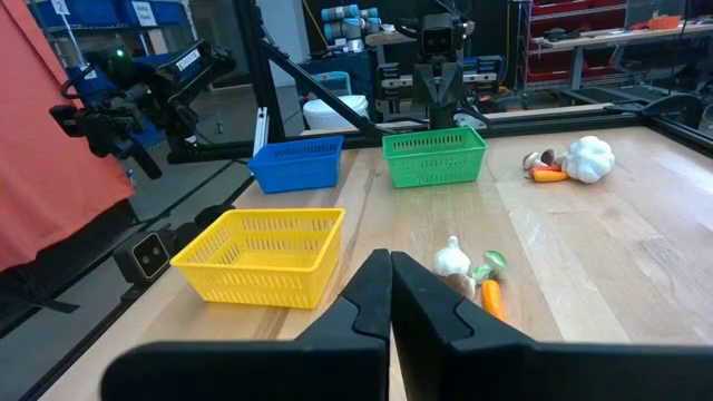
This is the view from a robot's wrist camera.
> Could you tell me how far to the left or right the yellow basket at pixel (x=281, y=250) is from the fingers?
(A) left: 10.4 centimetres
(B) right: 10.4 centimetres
(A) left: 10.4 centimetres
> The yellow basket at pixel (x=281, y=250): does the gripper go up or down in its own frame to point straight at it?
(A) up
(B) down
(B) down
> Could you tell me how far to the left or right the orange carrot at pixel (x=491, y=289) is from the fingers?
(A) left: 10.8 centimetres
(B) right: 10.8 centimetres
(B) right: 10.8 centimetres
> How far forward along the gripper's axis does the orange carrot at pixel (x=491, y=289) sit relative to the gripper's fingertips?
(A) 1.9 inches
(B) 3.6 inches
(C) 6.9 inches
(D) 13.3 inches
(C) 6.9 inches
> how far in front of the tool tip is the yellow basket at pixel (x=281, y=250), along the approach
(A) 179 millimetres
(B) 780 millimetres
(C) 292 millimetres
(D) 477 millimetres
(C) 292 millimetres
